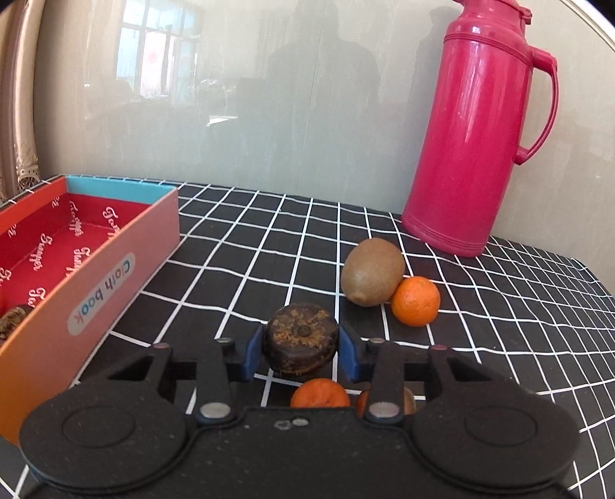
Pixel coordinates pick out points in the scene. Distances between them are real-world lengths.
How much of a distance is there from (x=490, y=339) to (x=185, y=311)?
0.821 ft

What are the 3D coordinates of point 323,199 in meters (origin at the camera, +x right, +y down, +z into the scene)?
(0.036, -0.096, 0.445)

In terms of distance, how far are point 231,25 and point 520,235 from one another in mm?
615

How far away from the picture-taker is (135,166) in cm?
44.1

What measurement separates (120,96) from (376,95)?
0.437 m

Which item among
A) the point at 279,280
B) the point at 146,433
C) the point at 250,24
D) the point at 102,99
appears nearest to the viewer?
the point at 146,433

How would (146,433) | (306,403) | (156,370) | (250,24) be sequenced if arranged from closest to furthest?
(146,433)
(156,370)
(306,403)
(250,24)

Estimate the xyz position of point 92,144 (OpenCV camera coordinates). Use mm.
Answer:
(-415, -231, 421)

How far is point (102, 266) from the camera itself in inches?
5.73

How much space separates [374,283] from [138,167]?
18.22 inches

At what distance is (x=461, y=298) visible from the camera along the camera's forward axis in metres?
0.250

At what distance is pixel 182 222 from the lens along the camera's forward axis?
0.987 feet

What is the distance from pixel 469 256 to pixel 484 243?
37 mm

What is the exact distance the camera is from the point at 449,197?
31.1 cm

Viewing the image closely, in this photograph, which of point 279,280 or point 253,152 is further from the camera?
point 253,152

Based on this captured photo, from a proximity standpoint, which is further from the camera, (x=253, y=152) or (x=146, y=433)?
(x=253, y=152)

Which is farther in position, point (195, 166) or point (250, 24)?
point (195, 166)

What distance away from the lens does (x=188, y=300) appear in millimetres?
202

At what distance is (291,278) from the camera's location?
0.801ft

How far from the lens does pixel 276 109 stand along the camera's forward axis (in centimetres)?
38.1

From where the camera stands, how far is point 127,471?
3.3cm

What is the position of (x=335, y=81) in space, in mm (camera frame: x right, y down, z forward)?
(49, -256, 351)

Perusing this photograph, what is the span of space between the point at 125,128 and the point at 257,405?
507 mm
